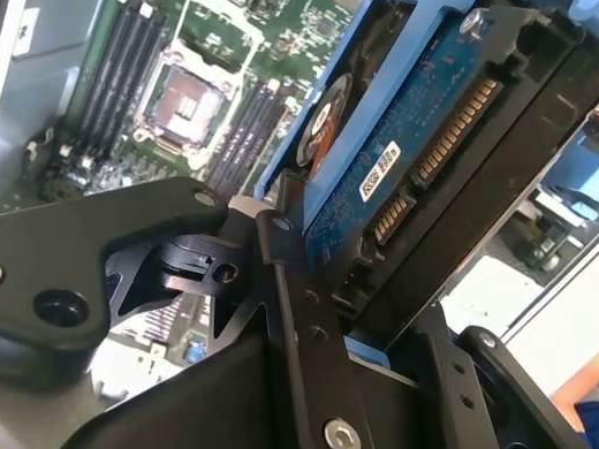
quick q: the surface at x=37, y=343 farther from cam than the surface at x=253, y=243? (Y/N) N
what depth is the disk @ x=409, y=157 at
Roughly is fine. approximately 0.10 metres
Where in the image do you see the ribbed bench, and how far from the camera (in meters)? no ribbed bench in view
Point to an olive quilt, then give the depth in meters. no olive quilt in view
